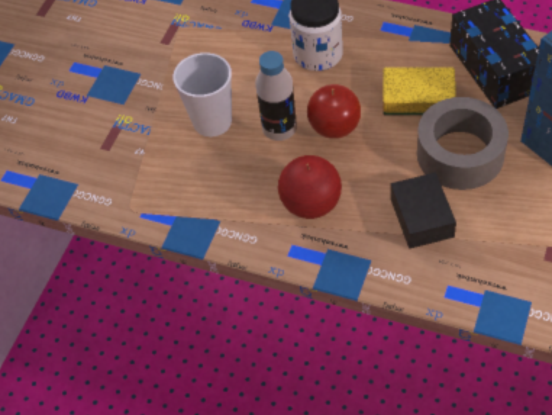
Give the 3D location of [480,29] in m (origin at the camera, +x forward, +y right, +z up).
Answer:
(1.337, 0.278, 0.241)

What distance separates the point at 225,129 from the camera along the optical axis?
53.11 inches

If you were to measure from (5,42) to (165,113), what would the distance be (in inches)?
11.26

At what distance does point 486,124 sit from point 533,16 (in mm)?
1192

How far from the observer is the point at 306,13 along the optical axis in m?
1.33

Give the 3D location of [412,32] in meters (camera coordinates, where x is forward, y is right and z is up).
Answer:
(1.431, 0.197, 0.253)

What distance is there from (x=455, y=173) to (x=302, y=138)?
22.0cm

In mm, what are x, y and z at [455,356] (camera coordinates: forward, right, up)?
(1873, 345, -285)

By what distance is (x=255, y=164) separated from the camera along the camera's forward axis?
1317mm

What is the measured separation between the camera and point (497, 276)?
119.0cm

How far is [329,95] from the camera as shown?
1288mm

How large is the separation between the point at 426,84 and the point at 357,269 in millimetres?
290

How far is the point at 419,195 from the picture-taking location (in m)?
1.23

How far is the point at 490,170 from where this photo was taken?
1248 millimetres

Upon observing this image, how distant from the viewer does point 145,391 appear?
189.0cm

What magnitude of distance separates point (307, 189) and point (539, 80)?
312mm

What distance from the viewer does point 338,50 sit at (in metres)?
1.38
